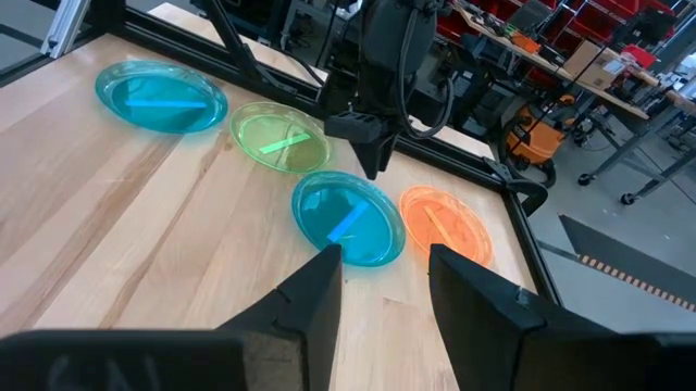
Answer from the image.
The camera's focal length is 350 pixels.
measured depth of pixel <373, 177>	1.5 feet
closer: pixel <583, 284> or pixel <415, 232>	pixel <415, 232>
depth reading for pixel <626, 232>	9.5 feet
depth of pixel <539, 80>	10.4 feet
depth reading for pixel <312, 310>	0.2 feet
